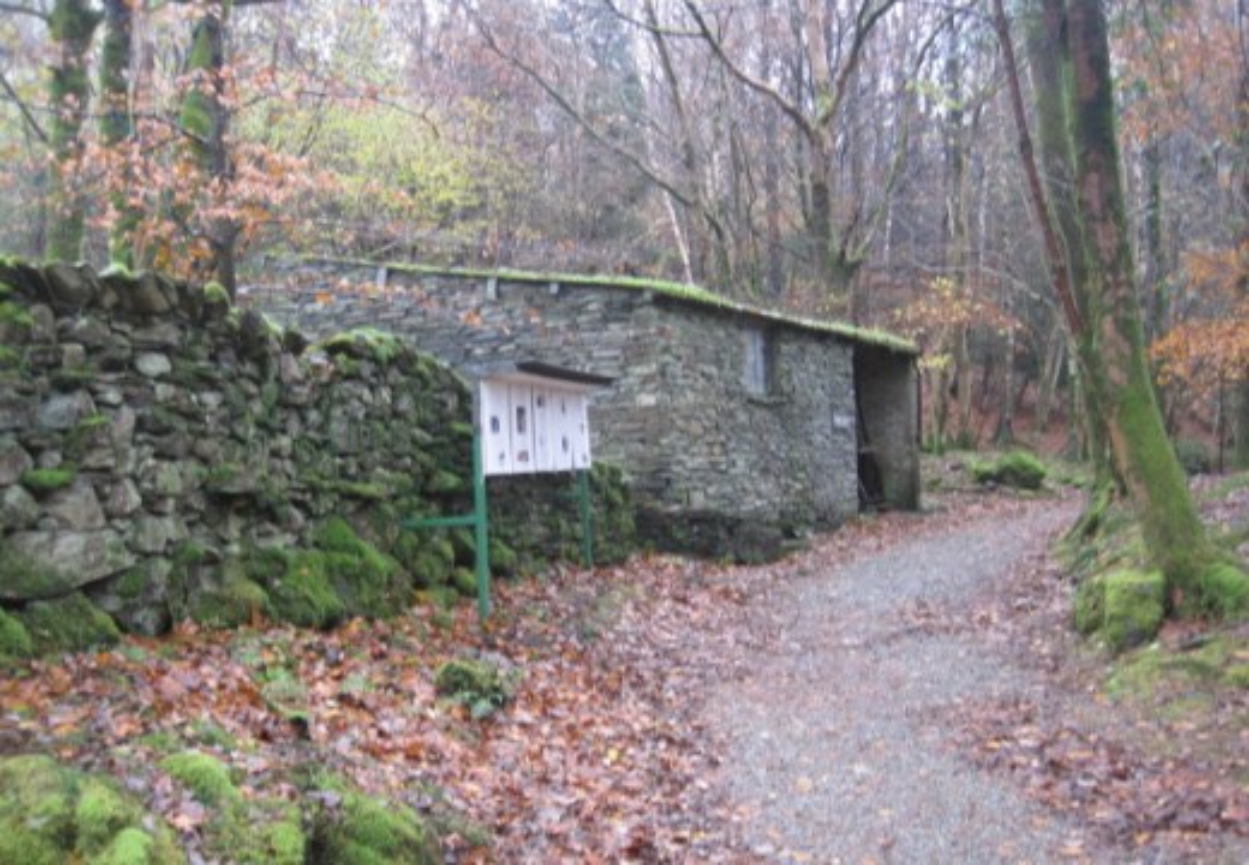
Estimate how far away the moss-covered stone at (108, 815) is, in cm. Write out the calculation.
Edges: (94, 779), (94, 853)
Actual span ≈ 21.4 cm
Apparent span = 853 - 779 = 74 px
Focal length ≈ 1000 px
Depth = focal length * actual span / apparent span = 1000 * 21.4 / 74 = 289.2 cm
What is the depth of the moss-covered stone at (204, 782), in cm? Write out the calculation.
Edges: (177, 752), (235, 801)
Actual span ≈ 25.7 cm
Apparent span = sqrt((235 - 177)^2 + (801 - 752)^2) = 76 px
Depth = focal length * actual span / apparent span = 1000 * 25.7 / 76 = 338.2 cm
